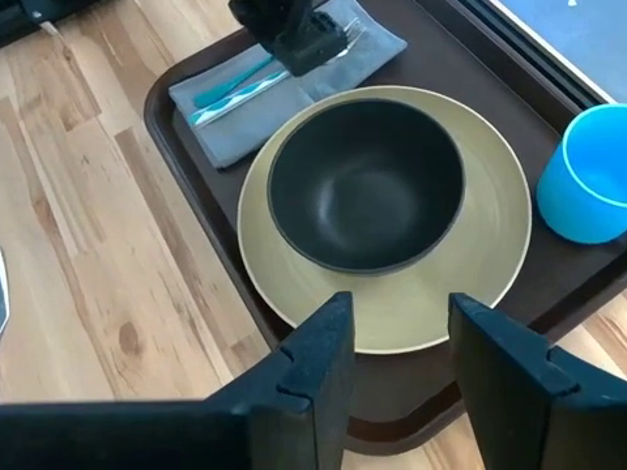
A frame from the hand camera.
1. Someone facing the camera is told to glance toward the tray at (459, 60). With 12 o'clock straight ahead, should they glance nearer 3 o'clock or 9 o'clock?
9 o'clock
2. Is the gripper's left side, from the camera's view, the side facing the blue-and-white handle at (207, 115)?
yes
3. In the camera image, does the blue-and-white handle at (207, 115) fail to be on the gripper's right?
yes
